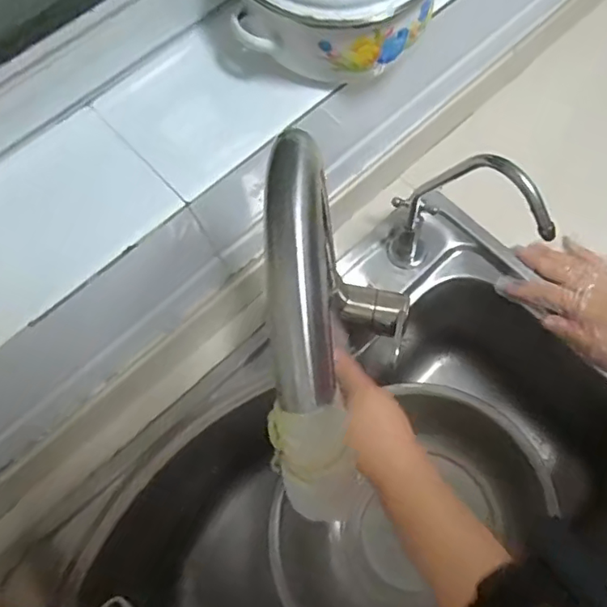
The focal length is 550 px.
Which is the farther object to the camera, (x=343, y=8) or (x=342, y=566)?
(x=342, y=566)

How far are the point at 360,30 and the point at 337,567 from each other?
556mm

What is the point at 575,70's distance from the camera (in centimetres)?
83.0

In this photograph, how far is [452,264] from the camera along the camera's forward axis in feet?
1.898

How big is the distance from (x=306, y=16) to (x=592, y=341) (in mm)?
369

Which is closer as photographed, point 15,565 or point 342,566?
point 15,565

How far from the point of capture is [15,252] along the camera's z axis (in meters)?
0.468

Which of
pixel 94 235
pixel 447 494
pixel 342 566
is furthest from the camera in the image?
pixel 342 566

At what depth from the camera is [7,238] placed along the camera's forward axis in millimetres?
467

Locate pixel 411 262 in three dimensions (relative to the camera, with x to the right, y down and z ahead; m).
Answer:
(0.120, -0.043, 0.589)

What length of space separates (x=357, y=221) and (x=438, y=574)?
0.389 m

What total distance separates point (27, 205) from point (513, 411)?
583mm

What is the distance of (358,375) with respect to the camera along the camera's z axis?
1.400ft

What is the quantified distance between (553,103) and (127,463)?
82.6 centimetres

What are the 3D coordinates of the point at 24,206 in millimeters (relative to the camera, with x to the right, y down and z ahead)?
(-209, -73, 477)

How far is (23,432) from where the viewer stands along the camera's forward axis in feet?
1.646

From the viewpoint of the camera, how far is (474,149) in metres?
0.957

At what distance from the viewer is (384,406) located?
410mm

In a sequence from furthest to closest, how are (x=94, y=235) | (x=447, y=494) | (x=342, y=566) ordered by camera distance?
(x=342, y=566)
(x=94, y=235)
(x=447, y=494)

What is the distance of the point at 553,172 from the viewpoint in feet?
3.137

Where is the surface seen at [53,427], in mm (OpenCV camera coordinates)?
(-209, 109, 517)

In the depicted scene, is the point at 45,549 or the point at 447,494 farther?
the point at 45,549

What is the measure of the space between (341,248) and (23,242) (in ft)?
0.960
